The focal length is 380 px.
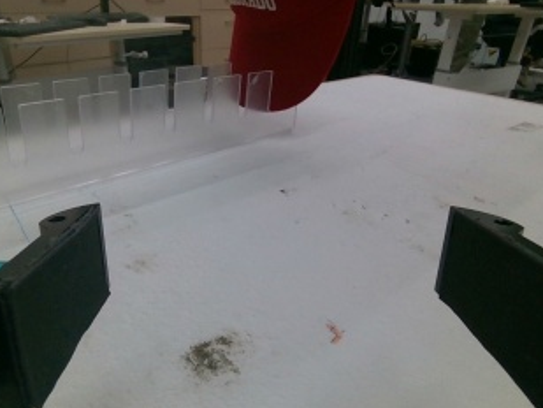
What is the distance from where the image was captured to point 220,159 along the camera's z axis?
0.342 m

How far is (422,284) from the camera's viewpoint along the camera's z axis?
21.0 centimetres

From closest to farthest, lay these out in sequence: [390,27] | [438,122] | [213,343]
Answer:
[213,343] < [438,122] < [390,27]

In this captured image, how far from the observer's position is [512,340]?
80 millimetres

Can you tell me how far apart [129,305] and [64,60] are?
2314mm

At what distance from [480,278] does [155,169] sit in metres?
0.270

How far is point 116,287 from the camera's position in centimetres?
18.9

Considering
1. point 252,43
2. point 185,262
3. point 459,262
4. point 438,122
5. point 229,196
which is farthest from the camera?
point 438,122

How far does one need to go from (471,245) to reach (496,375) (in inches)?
4.05

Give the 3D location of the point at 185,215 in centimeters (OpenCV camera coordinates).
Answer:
(-5.9, 0.8, 25.4)

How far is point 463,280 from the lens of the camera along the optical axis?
0.096 m

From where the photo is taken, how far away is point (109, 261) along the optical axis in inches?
8.13

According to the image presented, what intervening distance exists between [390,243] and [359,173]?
4.03 inches

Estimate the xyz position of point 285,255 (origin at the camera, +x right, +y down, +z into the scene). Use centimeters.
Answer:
(0.8, 3.0, 22.3)

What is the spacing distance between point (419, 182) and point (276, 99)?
0.500 ft

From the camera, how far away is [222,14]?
9.244 ft

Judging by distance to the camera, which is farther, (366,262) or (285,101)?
(285,101)

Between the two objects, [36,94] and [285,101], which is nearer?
[36,94]

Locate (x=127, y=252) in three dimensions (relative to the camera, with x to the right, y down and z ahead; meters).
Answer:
(-0.084, 0.028, 0.214)

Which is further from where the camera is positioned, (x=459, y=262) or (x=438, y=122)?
(x=438, y=122)

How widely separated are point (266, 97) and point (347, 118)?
139 millimetres

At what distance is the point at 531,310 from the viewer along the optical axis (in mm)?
75

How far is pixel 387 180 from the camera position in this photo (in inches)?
12.70
